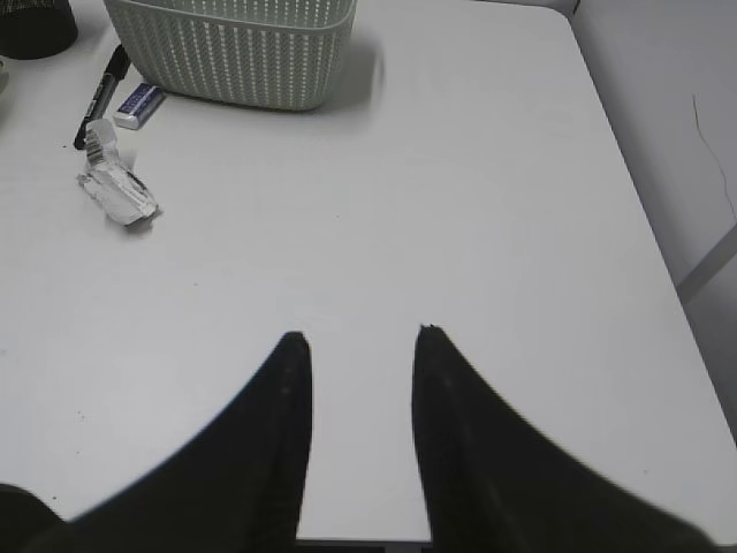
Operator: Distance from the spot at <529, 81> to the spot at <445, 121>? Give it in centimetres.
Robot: 11.7 cm
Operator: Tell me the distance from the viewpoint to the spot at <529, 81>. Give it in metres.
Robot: 0.577 m
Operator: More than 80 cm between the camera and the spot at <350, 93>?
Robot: no
